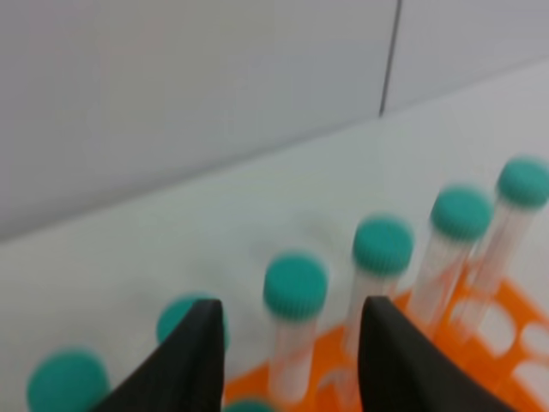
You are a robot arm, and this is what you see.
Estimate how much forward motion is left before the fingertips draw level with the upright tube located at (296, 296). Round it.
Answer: 4 cm
